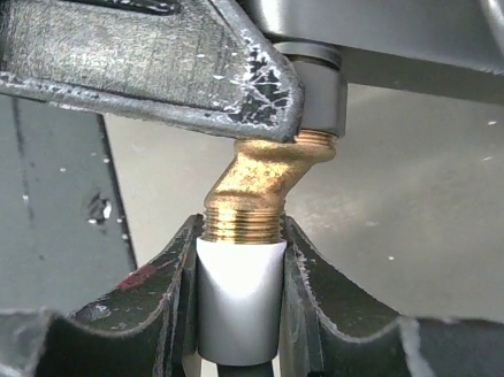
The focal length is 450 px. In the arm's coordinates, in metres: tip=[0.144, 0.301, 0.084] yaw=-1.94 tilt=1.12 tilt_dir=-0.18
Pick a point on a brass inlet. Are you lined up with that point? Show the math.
Brass inlet: pixel (245, 204)
Spot straight below the gripper: (301, 238)
Error right in the picture: about 0.018 m, after correcting for the viewing angle (in raw pixels, the point is left of the landing spot)
Error up in the picture: about 0.001 m
Picture right, in the arm's axes = (cos(yaw), sin(yaw)) = (cos(-1.94), sin(-1.94)) = (-0.361, -0.933)
Picture up, in the arm's axes = (-sin(yaw), cos(yaw)) = (0.933, -0.361)
Move = error right * picture right + error up * picture up = 0.018 * (-0.361, -0.933) + 0.001 * (0.933, -0.361) = (-0.006, -0.017) m
Target = tip + move = (0.144, 0.301) + (-0.006, -0.017) = (0.138, 0.284) m
Length of the move = sqrt((-0.006)^2 + (-0.017)^2) = 0.018 m
Lined up (within 0.02 m)? 0.018 < 0.02, so yes
